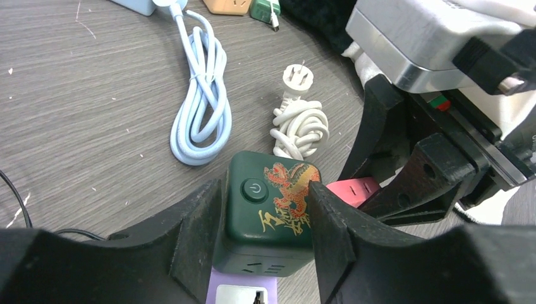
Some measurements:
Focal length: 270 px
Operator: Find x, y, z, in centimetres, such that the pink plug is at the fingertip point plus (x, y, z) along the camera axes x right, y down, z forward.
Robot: (5.8, 0.6, 2.7)
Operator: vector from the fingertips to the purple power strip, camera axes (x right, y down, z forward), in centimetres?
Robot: (-2.7, 6.0, 2.1)
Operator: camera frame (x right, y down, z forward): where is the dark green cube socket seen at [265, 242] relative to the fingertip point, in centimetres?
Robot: (0.1, 2.5, -1.8)
